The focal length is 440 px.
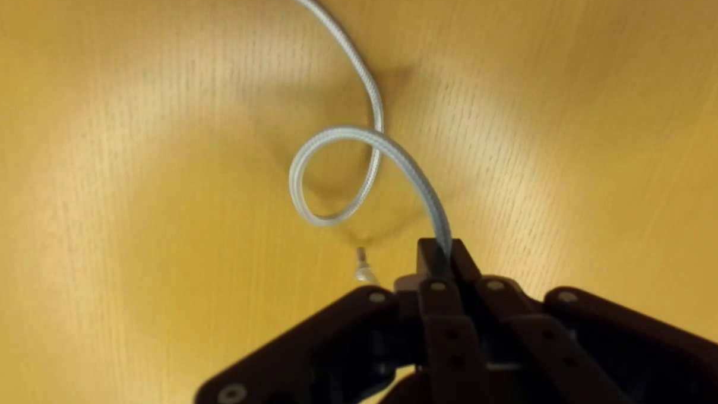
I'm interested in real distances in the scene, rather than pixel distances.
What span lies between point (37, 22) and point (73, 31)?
0.78 inches

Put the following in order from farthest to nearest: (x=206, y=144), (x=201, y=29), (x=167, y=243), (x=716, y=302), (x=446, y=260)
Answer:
(x=716, y=302), (x=167, y=243), (x=206, y=144), (x=201, y=29), (x=446, y=260)

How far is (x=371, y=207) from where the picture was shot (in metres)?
0.313

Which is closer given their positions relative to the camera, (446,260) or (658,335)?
(658,335)

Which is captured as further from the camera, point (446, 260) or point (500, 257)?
point (500, 257)

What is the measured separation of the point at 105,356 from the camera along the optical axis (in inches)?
14.28

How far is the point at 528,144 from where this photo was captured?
296mm

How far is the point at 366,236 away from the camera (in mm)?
323

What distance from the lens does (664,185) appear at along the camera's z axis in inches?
12.25

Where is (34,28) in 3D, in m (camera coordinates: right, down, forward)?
(-0.190, -0.101, 0.258)

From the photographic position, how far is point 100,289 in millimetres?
335

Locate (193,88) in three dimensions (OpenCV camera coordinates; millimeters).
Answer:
(-104, -71, 275)

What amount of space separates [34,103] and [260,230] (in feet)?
0.526

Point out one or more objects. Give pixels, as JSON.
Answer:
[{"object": "rope", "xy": [377, 110]}]

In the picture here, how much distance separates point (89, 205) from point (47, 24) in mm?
117

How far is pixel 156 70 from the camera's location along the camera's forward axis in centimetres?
27.0

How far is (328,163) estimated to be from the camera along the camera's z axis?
0.978ft

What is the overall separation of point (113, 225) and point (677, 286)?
0.438m
